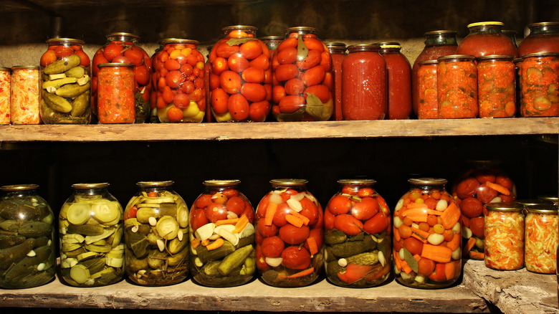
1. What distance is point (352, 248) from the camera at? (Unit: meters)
1.56
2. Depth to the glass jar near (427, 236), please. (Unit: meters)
1.55
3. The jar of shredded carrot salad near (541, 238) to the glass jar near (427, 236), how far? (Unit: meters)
0.24
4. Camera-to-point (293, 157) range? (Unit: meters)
1.94
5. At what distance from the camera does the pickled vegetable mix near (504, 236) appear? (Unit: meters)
1.55
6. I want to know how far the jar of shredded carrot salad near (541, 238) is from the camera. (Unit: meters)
1.52
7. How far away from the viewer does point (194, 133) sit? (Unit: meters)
1.56
